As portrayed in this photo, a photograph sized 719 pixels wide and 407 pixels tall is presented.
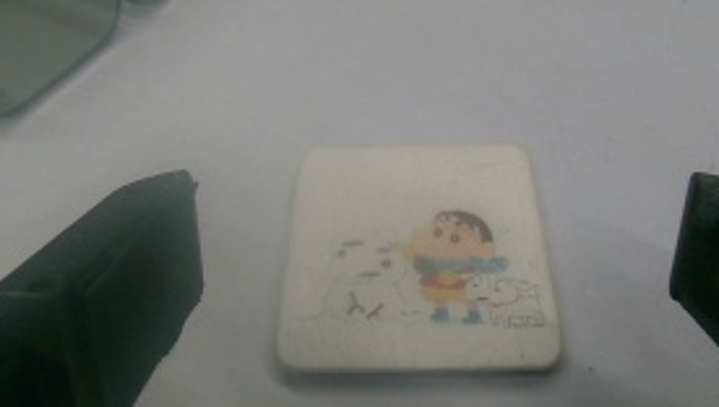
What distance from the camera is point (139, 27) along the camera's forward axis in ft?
0.63

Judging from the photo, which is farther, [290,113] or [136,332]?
[290,113]

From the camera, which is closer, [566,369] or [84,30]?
[566,369]

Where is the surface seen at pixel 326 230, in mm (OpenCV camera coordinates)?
(-8, 7, 139)

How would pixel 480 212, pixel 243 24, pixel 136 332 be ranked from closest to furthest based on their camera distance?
pixel 136 332 < pixel 480 212 < pixel 243 24

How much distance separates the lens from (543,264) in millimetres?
129

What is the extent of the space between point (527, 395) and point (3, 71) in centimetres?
17.9

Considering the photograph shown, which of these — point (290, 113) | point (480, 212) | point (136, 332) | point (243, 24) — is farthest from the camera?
point (243, 24)

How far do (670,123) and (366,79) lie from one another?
0.09m

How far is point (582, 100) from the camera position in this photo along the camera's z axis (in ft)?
0.53

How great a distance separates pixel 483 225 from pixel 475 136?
3.1 cm

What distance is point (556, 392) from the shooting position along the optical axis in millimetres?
114

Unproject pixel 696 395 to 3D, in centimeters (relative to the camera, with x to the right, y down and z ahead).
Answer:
(6.8, 3.9, 11.1)

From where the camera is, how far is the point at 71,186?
15.3cm

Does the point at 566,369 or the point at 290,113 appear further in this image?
the point at 290,113

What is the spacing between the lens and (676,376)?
11.4cm

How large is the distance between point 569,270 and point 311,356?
0.203 ft

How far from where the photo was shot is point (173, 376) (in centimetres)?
12.2

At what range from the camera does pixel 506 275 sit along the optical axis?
0.13 m

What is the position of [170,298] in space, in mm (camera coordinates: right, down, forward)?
(-27, 13, 82)

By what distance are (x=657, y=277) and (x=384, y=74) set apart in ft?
0.31

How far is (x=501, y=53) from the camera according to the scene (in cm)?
17.3

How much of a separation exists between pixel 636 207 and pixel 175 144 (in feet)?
0.41
